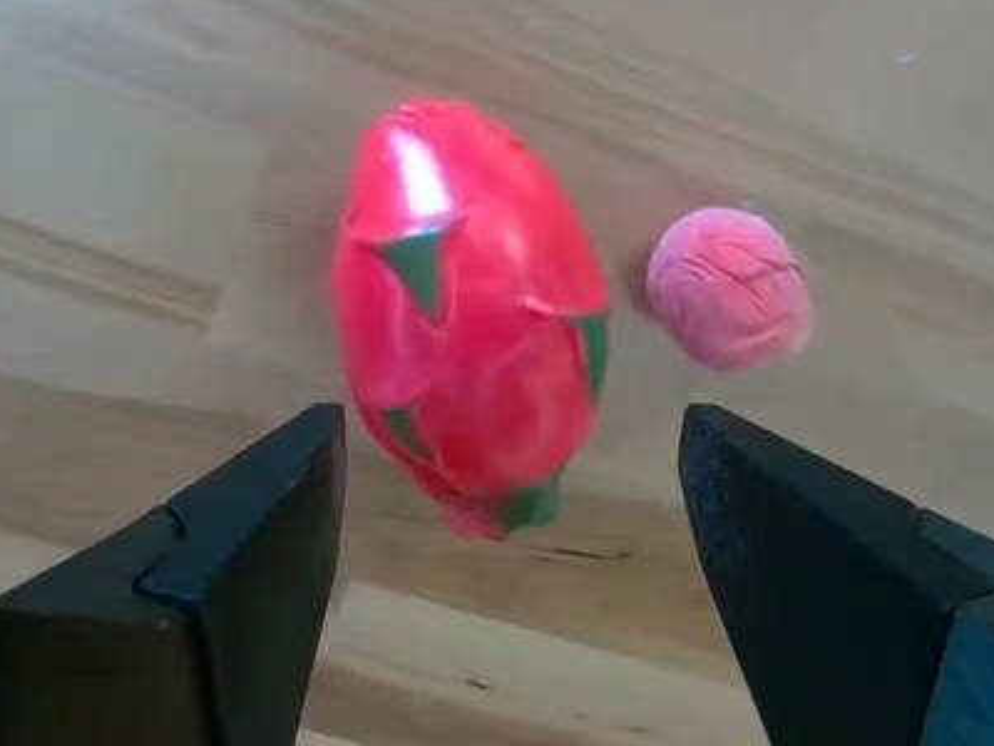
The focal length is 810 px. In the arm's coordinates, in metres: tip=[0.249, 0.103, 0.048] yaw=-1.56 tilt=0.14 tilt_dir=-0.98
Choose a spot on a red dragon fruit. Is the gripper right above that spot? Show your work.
Red dragon fruit: at (470, 317)
Going straight down, the gripper lands at: (511, 405)
Offset right in the picture ≈ -0.006 m
Offset up in the picture ≈ 0.015 m
Picture right, in the arm's axes = (cos(yaw), sin(yaw)) = (cos(-1.56), sin(-1.56)) = (0.011, -1.000)
Picture up, in the arm's axes = (-sin(yaw), cos(yaw)) = (1.000, 0.011)
Move = offset right · picture right + offset up · picture up = -0.006 · (0.011, -1.000) + 0.015 · (1.000, 0.011) = (0.015, 0.006) m
New position = tip + move = (0.249, 0.103) + (0.015, 0.006) = (0.264, 0.109) m
Length of the move = √(0.015² + 0.006²) = 0.016 m
Lined up (within 0.02 m)? 0.016 < 0.02, so yes
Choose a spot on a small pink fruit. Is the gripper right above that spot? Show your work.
Small pink fruit: at (726, 287)
Going straight down, the gripper lands at: (511, 405)
Offset right in the picture ≈ 0.044 m
Offset up in the picture ≈ 0.012 m
Picture right, in the arm's axes = (cos(yaw), sin(yaw)) = (cos(-1.56), sin(-1.56)) = (0.011, -1.000)
Picture up, in the arm's axes = (-sin(yaw), cos(yaw)) = (1.000, 0.011)
Move = offset right · picture right + offset up · picture up = 0.044 · (0.011, -1.000) + 0.012 · (1.000, 0.011) = (0.012, -0.044) m
New position = tip + move = (0.249, 0.103) + (0.012, -0.044) = (0.261, 0.059) m
Length of the move = √(0.012² + (-0.044)²) = 0.046 m
Lined up (within 0.02 m)? 0.046 ≥ 0.02, so no
